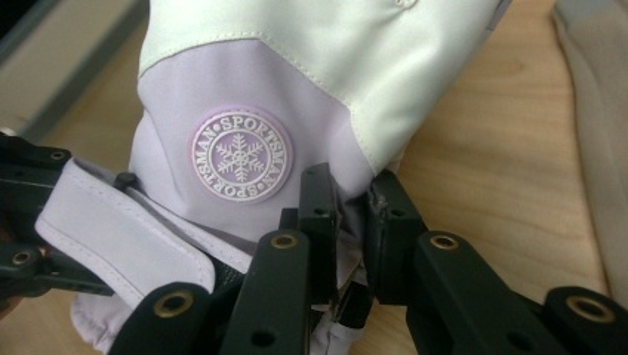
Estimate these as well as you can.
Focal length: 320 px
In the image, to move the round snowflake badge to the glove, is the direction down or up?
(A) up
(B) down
A

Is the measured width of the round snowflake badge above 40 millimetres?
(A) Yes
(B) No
B

